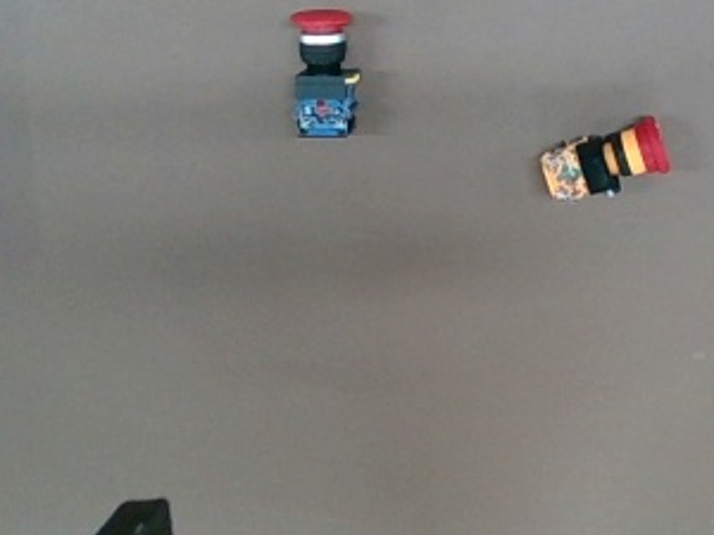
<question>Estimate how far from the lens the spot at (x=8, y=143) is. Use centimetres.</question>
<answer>66.6 cm.</answer>
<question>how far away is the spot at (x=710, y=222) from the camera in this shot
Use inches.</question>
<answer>22.9 in.</answer>
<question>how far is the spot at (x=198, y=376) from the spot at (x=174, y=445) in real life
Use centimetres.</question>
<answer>6.0 cm.</answer>
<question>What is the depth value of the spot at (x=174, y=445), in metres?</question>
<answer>0.717 m.</answer>
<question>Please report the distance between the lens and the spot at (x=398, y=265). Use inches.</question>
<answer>25.0 in.</answer>
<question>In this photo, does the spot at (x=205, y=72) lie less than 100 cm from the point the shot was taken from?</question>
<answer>Yes.</answer>
